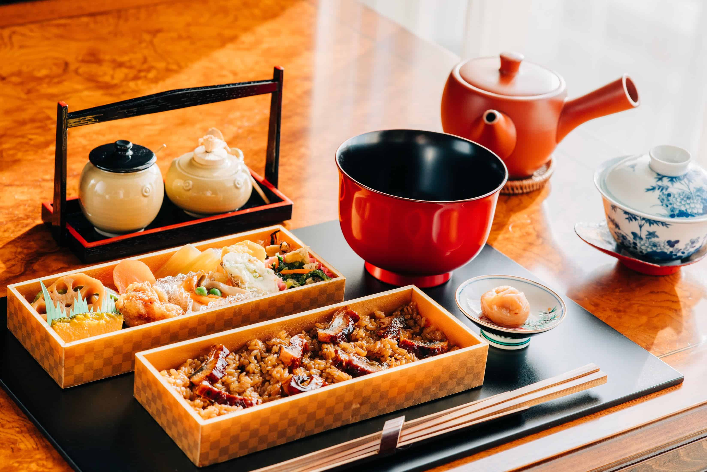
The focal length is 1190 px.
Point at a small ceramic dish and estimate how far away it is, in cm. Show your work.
Position in the image: (511, 336)
Edge pixels: (454, 298), (563, 318)
Size in the image = √((563 − 454)² + (318 − 298)²) = 111 px
Real size ≈ 7.3 cm
Distance from the camera = focal length × real size / size in the image = 1190 × 7.3 / 111 = 78.3 cm
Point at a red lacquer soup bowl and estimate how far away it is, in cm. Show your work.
Position in the image: (416, 201)
Edge pixels: (338, 200), (494, 203)
Size in the image = √((494 − 338)² + (203 − 200)²) = 156 px
Real size ≈ 10.6 cm
Distance from the camera = focal length × real size / size in the image = 1190 × 10.6 / 156 = 80.9 cm
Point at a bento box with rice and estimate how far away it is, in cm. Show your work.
Position in the image: (307, 374)
Edge pixels: (143, 405), (485, 342)
Size in the image = √((485 − 143)² + (405 − 342)²) = 348 px
Real size ≈ 20.3 cm
Distance from the camera = focal length × real size / size in the image = 1190 × 20.3 / 348 = 69.4 cm
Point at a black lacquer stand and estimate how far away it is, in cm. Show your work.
Position in the image: (168, 215)
Edge pixels: (42, 217), (278, 139)
Size in the image = √((278 − 42)² + (217 − 139)²) = 249 px
Real size ≈ 17.7 cm
Distance from the camera = focal length × real size / size in the image = 1190 × 17.7 / 249 = 84.6 cm
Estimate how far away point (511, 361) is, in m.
0.762
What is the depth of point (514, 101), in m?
0.930
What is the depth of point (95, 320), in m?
0.711
